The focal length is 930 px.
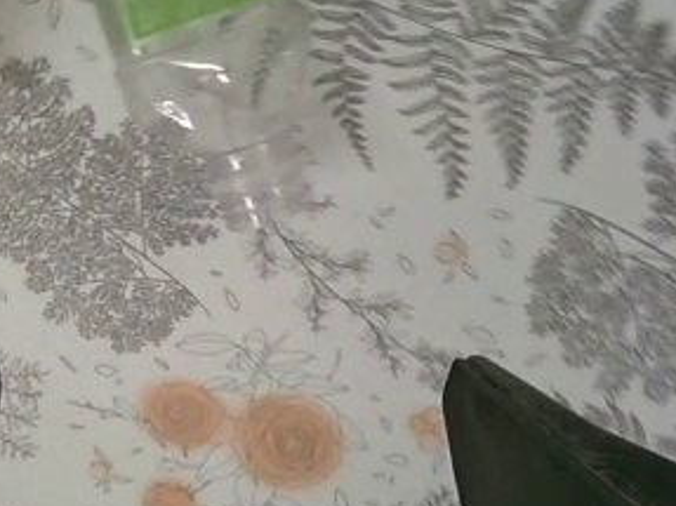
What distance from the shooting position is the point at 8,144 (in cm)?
31.9

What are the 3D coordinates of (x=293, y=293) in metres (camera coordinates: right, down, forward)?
(-0.016, 0.014, 0.330)

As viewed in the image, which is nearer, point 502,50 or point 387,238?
point 502,50

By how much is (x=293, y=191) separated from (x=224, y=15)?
8.4cm

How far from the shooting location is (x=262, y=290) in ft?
1.082

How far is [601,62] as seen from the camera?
30.1cm

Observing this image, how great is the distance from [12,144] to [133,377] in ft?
0.318

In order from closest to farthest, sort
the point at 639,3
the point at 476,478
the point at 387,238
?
the point at 476,478, the point at 639,3, the point at 387,238

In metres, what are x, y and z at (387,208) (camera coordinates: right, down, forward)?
(0.016, -0.015, 0.319)

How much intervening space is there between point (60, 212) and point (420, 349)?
0.452 feet

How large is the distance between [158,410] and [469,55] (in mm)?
171

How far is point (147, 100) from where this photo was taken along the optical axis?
27.7 cm

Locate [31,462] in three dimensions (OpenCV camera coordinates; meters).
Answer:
(-0.122, 0.083, 0.357)

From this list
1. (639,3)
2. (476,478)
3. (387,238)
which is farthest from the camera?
(387,238)

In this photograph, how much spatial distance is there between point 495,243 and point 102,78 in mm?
145

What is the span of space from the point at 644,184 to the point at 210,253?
14.6 cm

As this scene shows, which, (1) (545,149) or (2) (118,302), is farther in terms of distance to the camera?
(2) (118,302)

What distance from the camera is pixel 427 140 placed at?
31.1 cm

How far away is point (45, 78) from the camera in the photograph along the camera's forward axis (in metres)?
0.311

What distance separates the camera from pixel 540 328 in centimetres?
32.8

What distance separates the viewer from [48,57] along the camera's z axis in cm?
30.9

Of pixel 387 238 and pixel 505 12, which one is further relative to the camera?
pixel 387 238

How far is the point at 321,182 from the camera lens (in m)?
0.317
